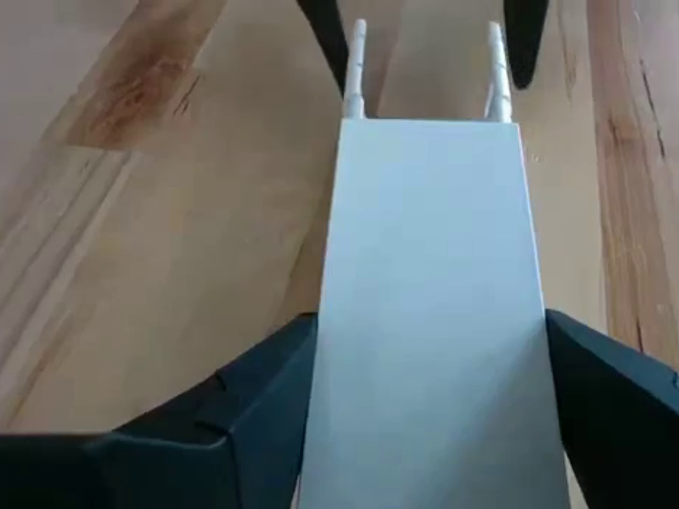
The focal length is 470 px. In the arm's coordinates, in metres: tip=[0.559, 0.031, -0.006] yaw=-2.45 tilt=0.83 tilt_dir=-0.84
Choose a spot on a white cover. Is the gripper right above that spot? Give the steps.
White cover: at (431, 261)
Spot straight below the gripper: (446, 337)
Offset right in the picture ≈ -0.004 m
Offset up in the picture ≈ 0.012 m
Picture right, in the arm's axes = (cos(yaw), sin(yaw)) = (cos(-2.45), sin(-2.45)) = (-0.770, -0.638)
Picture up, in the arm's axes = (-sin(yaw), cos(yaw)) = (0.638, -0.770)
Move = offset right × picture right + offset up × picture up = -0.004 × (-0.770, -0.638) + 0.012 × (0.638, -0.770) = (0.011, -0.007) m
New position = tip + move = (0.559, 0.031) + (0.011, -0.007) = (0.570, 0.024) m
Distance to move = √(0.011² + (-0.007)²) = 0.013 m
Lined up (within 0.02 m)? 0.013 < 0.02, so yes
